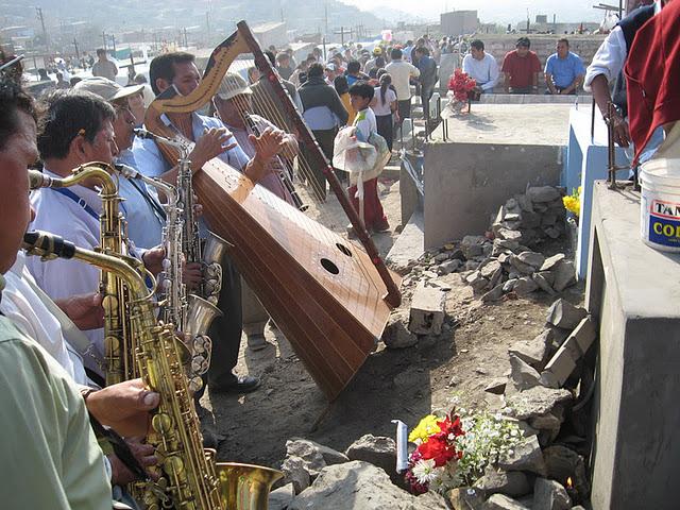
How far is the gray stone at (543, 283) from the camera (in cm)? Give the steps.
Opposite edges: (534, 272), (551, 294)
Physical size ≈ 19.2 cm
Size in pixels = sqrt((551 - 534)^2 + (294 - 272)^2) = 28 px
Focal length ≈ 670 px
Distance = focal length * physical size / size in pixels = 670 * 19.2 / 28 = 459.4 cm
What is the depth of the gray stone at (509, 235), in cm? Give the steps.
Opposite edges: (497, 232), (522, 237)
Physical size ≈ 20.8 cm
Size in pixels = sqrt((522 - 497)^2 + (237 - 232)^2) = 25 px
Distance = focal length * physical size / size in pixels = 670 * 20.8 / 25 = 557.4 cm
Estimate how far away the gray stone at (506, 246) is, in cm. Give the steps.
Opposite edges: (493, 245), (519, 247)
Physical size ≈ 21.5 cm
Size in pixels = sqrt((519 - 493)^2 + (247 - 245)^2) = 26 px
Distance = focal length * physical size / size in pixels = 670 * 21.5 / 26 = 554.0 cm
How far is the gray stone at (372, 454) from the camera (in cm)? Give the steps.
Opposite edges: (345, 452), (396, 473)
Physical size ≈ 25.7 cm
Size in pixels = sqrt((396 - 345)^2 + (473 - 452)^2) = 55 px
Distance = focal length * physical size / size in pixels = 670 * 25.7 / 55 = 313.1 cm
